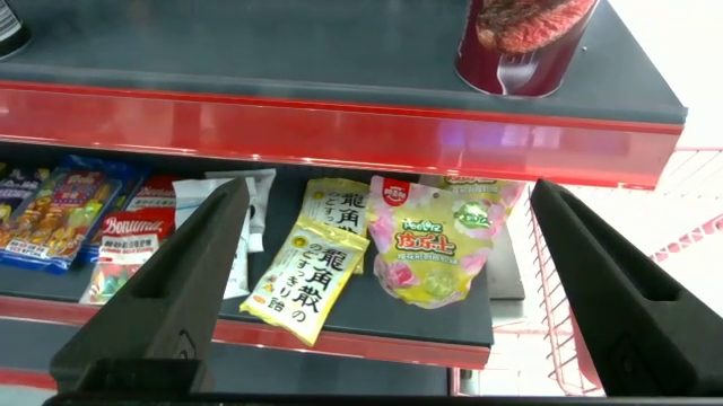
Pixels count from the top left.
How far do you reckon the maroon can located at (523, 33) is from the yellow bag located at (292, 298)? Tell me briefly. My estimate is 47.1 centimetres.
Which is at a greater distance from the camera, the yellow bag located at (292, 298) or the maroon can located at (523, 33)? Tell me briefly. The yellow bag, by depth.
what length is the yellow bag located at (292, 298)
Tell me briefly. Probably 18.3 centimetres.
